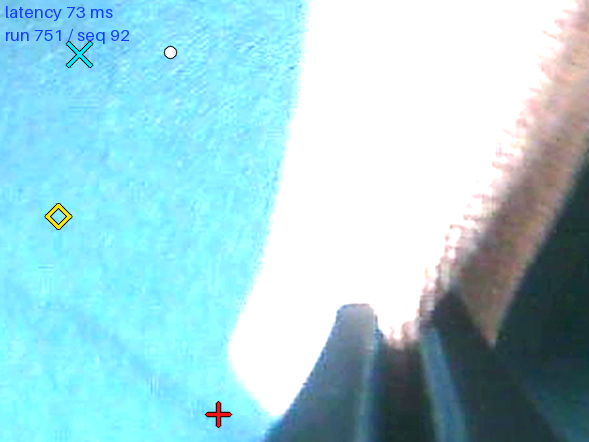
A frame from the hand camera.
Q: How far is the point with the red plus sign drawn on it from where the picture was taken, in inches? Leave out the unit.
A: 11.4
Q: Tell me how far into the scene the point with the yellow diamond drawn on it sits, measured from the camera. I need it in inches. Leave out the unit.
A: 12.5
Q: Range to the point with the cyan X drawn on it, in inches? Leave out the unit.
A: 12.2
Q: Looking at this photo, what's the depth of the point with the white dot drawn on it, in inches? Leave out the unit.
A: 11.6
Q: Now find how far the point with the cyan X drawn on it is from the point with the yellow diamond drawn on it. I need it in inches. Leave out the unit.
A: 1.7
